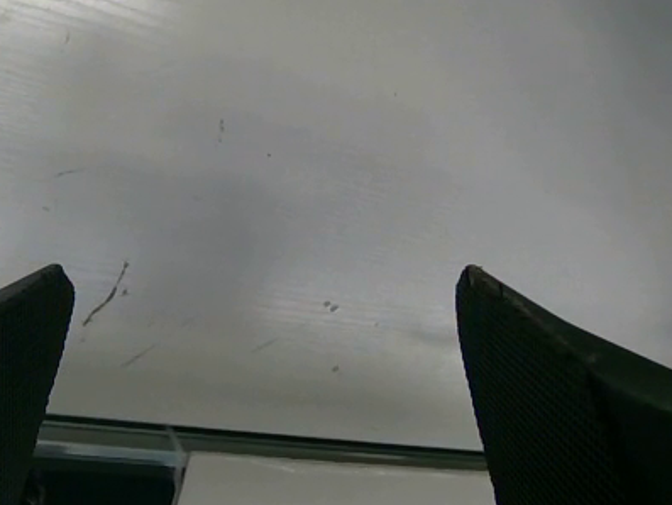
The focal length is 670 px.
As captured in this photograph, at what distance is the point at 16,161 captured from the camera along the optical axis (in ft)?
0.992

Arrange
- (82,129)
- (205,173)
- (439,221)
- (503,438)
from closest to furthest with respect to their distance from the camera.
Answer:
(503,438)
(82,129)
(205,173)
(439,221)

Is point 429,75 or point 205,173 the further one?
point 429,75

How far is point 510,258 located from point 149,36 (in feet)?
0.818

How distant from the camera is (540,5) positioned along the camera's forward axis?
0.372m

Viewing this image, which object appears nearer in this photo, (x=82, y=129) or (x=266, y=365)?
(x=82, y=129)

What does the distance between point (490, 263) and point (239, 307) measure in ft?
0.512

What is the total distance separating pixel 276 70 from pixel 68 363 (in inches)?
7.34

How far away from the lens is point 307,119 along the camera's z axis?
13.62 inches

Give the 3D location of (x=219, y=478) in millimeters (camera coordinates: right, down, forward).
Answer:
(-68, 130, 390)

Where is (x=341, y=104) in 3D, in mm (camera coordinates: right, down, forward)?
(2, -79, 350)

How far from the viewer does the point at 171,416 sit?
0.372 metres

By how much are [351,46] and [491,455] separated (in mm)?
260

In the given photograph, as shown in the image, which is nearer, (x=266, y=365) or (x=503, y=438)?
(x=503, y=438)

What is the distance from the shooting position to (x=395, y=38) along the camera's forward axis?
13.72 inches

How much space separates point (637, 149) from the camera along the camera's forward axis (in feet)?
1.400

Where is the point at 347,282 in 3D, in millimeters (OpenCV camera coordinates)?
(6, 16, 384)

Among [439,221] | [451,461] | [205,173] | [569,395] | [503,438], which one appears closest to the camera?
[569,395]

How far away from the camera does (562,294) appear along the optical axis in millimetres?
442

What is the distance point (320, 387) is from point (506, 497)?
11.27 inches

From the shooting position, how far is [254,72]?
32.8 cm

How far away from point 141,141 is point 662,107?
1.049 feet

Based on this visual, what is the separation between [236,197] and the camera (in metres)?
0.346
